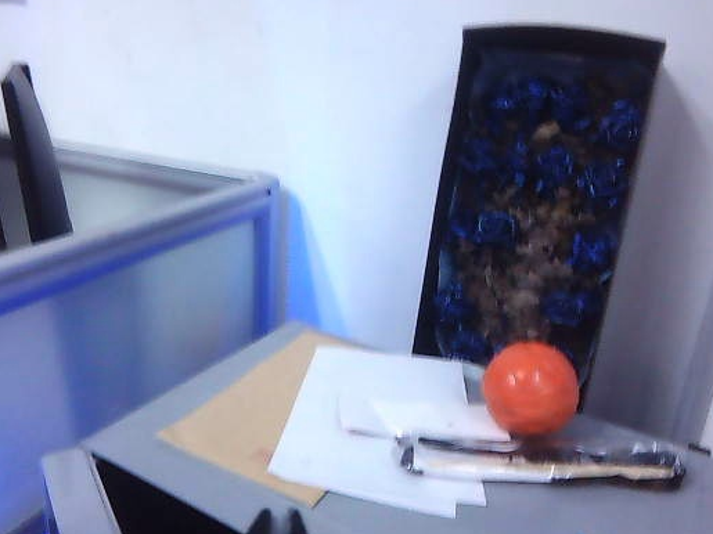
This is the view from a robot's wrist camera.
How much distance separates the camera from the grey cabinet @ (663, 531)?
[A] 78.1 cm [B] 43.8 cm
[B]
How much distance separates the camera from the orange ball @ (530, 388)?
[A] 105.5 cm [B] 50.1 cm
[B]
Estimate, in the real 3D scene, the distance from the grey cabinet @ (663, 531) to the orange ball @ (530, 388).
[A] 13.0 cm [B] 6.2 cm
[A]
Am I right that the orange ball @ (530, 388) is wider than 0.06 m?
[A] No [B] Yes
[B]
